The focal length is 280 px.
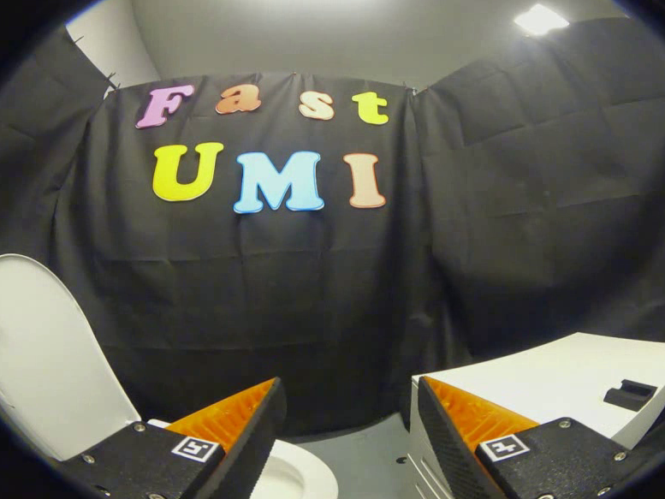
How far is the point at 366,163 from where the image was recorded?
3.906 ft

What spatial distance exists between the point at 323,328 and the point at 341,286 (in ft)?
0.63

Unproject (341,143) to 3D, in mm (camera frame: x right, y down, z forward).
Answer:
(30, -554, 1194)

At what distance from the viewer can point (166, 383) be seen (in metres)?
0.78

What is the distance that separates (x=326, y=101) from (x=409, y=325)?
1.28 metres

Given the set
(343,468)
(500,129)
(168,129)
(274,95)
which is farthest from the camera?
(274,95)

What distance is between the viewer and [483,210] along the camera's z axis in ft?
3.08

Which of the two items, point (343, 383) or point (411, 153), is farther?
point (411, 153)

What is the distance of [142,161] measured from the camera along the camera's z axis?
37.45 inches

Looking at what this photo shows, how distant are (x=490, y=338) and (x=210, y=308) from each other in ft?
3.35

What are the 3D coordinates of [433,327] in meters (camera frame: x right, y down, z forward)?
(0.417, 0.371, 1.071)

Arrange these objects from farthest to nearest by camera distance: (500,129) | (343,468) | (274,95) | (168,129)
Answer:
(274,95) > (168,129) > (500,129) > (343,468)

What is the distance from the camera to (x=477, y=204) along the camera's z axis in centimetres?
96.4

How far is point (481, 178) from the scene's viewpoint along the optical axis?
3.143 feet

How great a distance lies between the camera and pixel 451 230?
3.462 feet

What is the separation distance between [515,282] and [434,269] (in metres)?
0.38

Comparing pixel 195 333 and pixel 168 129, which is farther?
pixel 168 129

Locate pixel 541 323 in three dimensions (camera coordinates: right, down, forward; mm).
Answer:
(670, 270, 692)

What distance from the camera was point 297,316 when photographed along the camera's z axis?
3.203 feet

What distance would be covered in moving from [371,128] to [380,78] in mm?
793

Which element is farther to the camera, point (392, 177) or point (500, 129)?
point (392, 177)

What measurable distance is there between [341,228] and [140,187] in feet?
2.84

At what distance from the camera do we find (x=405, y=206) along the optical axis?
117.8 cm
